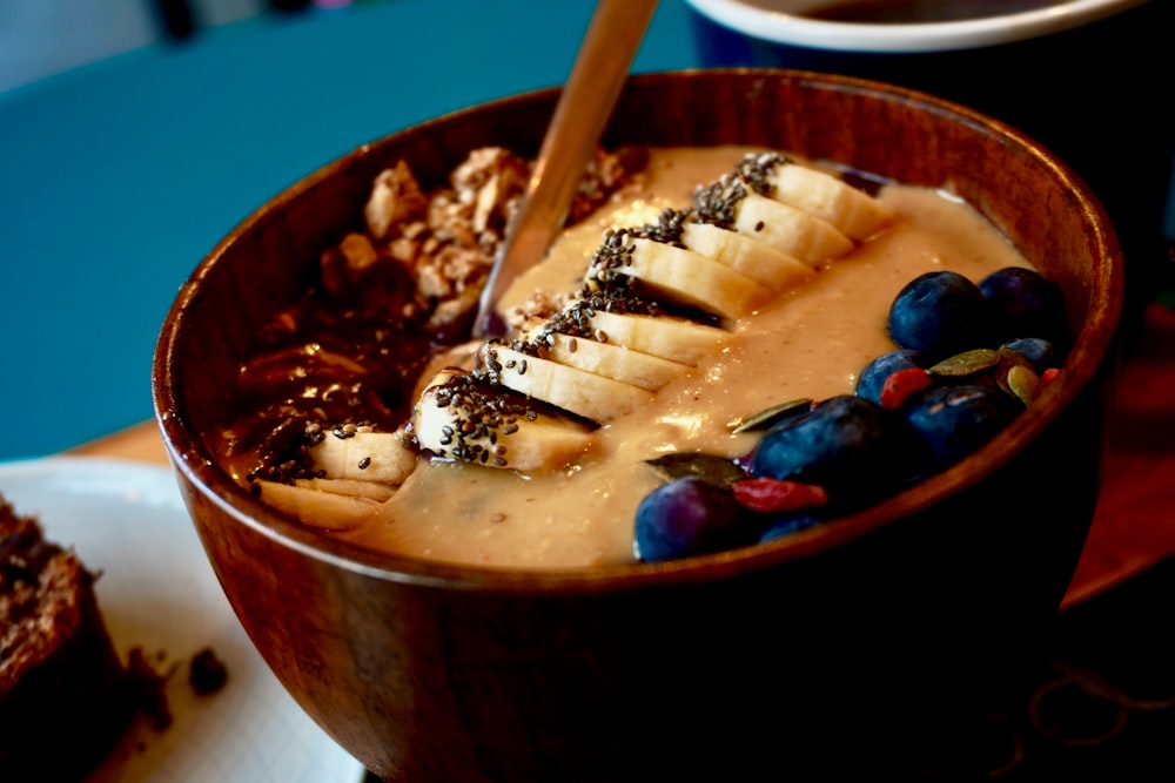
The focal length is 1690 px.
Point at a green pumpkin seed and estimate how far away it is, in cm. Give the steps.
Position in the image: (698, 467)
Endpoints: (645, 460), (745, 473)
Size in pixels = √((745 − 645)² + (473 − 460)²) = 101 px
True size ≈ 1.4 cm
Distance = focal length × true size ÷ size in pixels = 1690 × 1.4 ÷ 101 = 23.4 cm
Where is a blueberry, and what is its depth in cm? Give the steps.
Position in the image: (834, 450)
Endpoints: (754, 452), (901, 449)
Size in pixels = √((901 − 754)² + (452 − 449)²) = 147 px
True size ≈ 1.9 cm
Distance = focal length × true size ÷ size in pixels = 1690 × 1.9 ÷ 147 = 21.8 cm
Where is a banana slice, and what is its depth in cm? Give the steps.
Position in the image: (495, 426)
Endpoints: (415, 407), (589, 452)
Size in pixels = √((589 − 415)² + (452 − 407)²) = 180 px
True size ≈ 2.6 cm
Distance = focal length × true size ÷ size in pixels = 1690 × 2.6 ÷ 180 = 24.4 cm
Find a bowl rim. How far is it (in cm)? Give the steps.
Position in the image: (680, 568)
Endpoints: (180, 477), (1118, 329)
Size in pixels = √((1118 − 180)² + (477 − 329)²) = 950 px
True size ≈ 11.6 cm
Distance = focal length × true size ÷ size in pixels = 1690 × 11.6 ÷ 950 = 20.6 cm
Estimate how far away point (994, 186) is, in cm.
27.6
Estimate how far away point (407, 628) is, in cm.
20.5
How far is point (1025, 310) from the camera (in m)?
0.247
